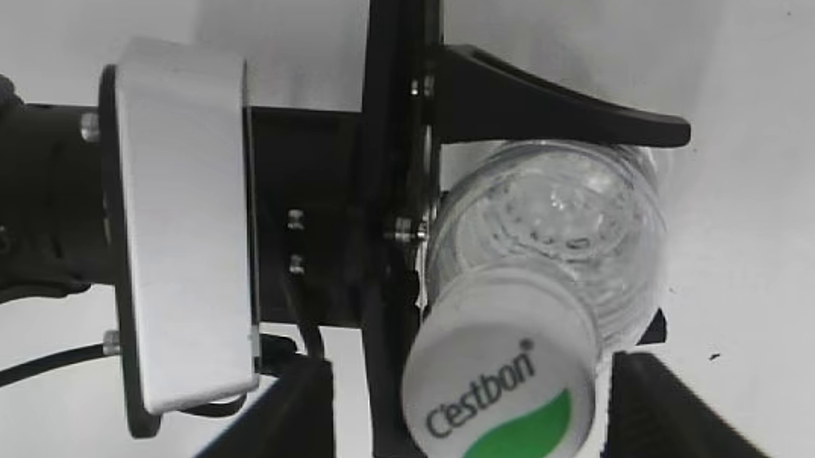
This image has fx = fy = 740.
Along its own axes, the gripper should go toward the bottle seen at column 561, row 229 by 22mm right and 5mm up.
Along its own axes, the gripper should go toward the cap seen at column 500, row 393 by 4mm right and 5mm up.
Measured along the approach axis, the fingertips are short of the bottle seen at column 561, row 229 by 64mm.
